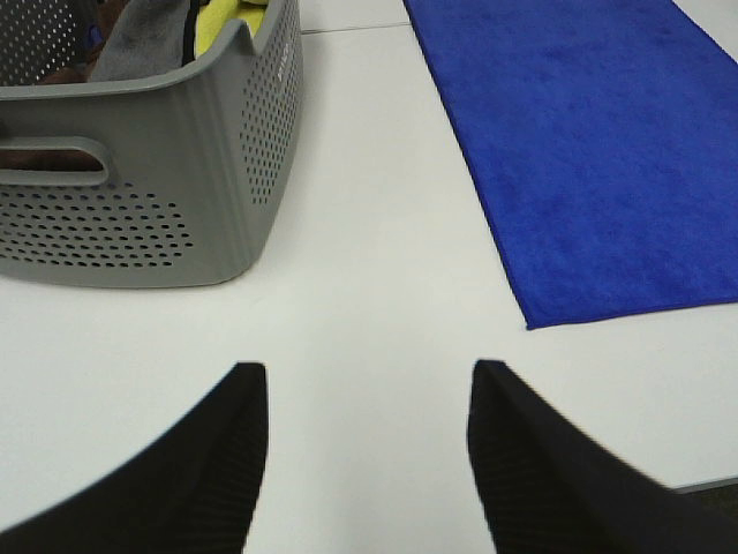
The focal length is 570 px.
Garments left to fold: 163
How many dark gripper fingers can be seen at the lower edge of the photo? Two gripper fingers can be seen.
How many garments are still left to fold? There are 163 garments left to fold.
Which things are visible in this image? A grey basket, assorted cloths inside it, a blue cloth, a white table and two gripper fingers are visible.
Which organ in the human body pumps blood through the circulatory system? The heart pumps blood through the circulatory system.
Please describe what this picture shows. The picture shows a white table with a blue cloth laid flat on the right and a grey perforated basket of fabric items on the left, with two dark gripper fingers in the foreground.
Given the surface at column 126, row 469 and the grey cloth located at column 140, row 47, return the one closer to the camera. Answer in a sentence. It looks like the surface at column 126, row 469 is nearer.
